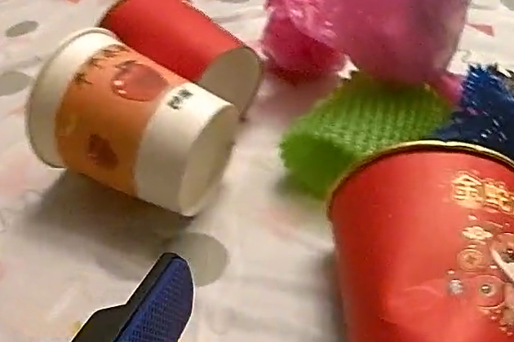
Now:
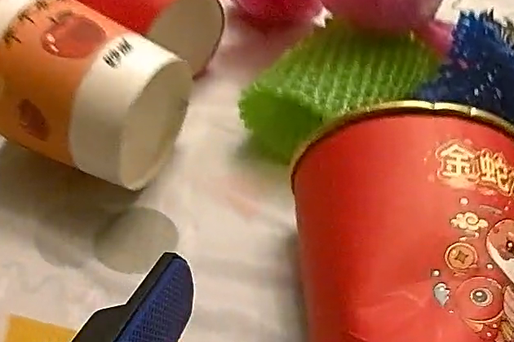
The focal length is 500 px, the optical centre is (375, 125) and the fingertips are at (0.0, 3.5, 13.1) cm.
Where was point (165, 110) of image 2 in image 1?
[214, 149]
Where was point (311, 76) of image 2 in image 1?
[342, 121]
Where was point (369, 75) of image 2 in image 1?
[391, 121]
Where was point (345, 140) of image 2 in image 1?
[373, 173]
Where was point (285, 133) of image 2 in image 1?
[320, 171]
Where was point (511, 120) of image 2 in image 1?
[512, 157]
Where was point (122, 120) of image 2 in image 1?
[185, 157]
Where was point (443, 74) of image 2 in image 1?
[454, 120]
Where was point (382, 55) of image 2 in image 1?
[401, 104]
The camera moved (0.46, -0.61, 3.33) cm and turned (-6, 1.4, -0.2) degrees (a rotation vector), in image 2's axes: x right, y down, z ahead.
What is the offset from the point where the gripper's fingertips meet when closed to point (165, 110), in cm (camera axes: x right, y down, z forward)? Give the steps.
In image 1: (214, 149)
Lens distortion: too large to triangulate
Depth by eye ≈ 17.6 cm
Right of the camera ≈ -7.9 cm
Down from the camera ≈ -0.6 cm
Offset = (right, down, depth) - fingertips = (-7.9, -0.6, 17.6) - (0.0, 3.5, 13.1) = (-7.9, -4.1, 4.5) cm
Between the fingers? no
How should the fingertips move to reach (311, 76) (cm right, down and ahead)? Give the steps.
In image 1: (342, 121)
Lens distortion: small
With the camera's turn undone = (342, 121) rotated by (6, -1.4, 0.2) degrees = (330, 68)
Shift in x = 330 - 311 = 19 px
Pixels from centre = 330 - 375 = -45 px
Depth = (focal length * move right - pixels from centre * move ahead) / shift = (500 * 0.46 - (-45) * 3.33) / 19 = (230 - (-149.85)) / 19 = 379.85 / 19 = 20.0 cm
Right of the camera = (x - centre x) * depth / focal length = (311 - 375) * 20.0 / 500 = -2.6 cm
Down from the camera = (y - centre y) * depth / focal length = (76 - 125) * 20.0 / 500 = -2.0 cm
Offset = (right, down, depth) - fingertips = (-2.6, -2.0, 20.0) - (0.0, 3.5, 13.1) = (-2.6, -5.5, 6.9) cm
Between the fingers? no
